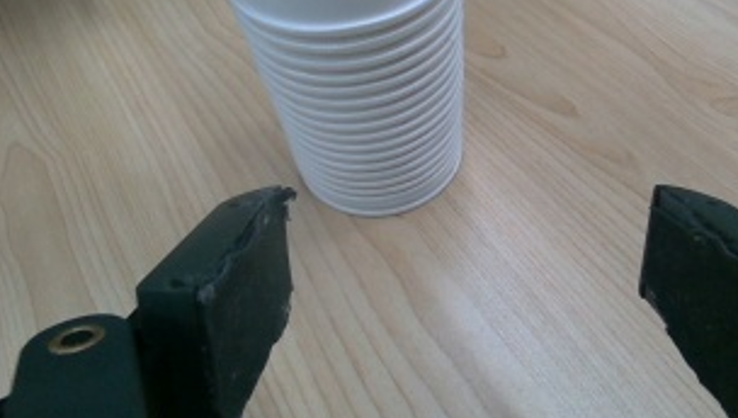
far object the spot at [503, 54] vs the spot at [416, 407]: The spot at [503, 54]
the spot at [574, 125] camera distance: 9.0 inches
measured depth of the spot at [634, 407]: 6.5 inches
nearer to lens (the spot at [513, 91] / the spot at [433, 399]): The spot at [433, 399]
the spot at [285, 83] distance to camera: 6.5 inches
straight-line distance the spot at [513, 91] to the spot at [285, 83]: 4.9 inches
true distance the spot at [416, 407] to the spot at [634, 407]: 2.8 inches
